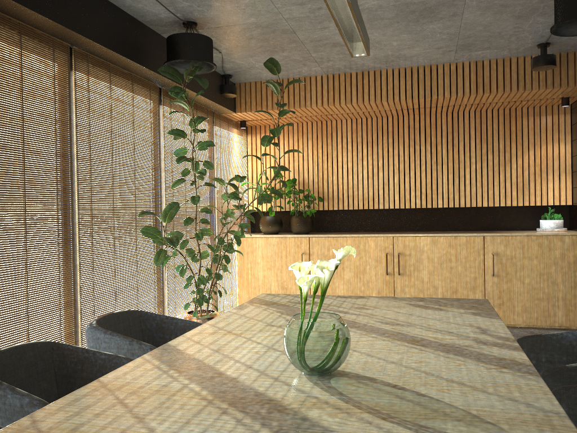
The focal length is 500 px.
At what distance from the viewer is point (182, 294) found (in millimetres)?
6083

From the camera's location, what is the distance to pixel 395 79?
6.61 m

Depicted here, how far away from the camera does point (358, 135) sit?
25.9 ft

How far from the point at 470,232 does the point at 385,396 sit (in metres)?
5.97

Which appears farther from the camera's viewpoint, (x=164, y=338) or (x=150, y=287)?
(x=150, y=287)

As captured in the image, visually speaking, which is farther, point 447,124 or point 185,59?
point 447,124

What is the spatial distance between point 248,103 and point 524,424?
242 inches

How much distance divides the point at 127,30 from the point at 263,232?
13.0 feet

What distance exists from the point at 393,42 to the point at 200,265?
334 cm

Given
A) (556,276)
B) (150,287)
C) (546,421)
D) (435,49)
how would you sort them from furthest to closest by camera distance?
(556,276), (435,49), (150,287), (546,421)

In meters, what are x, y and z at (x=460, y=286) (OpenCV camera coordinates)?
(2.38, 0.97, 6.94)

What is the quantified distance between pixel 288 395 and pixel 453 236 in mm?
5568

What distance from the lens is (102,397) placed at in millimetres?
1920

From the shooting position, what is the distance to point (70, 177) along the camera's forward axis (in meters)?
4.19

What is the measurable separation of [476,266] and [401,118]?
8.21ft

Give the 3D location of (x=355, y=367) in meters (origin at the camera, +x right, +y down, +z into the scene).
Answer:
(0.30, 0.67, 2.23)

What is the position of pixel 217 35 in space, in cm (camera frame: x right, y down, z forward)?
(-75, -190, 527)

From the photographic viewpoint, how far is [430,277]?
277 inches

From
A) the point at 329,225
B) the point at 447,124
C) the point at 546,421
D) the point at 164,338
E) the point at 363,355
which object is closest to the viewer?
the point at 546,421

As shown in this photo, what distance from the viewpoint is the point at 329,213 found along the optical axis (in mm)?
8230

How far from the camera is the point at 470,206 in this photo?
7.46 meters

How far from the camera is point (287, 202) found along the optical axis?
8208 millimetres

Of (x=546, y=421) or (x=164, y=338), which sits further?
(x=164, y=338)
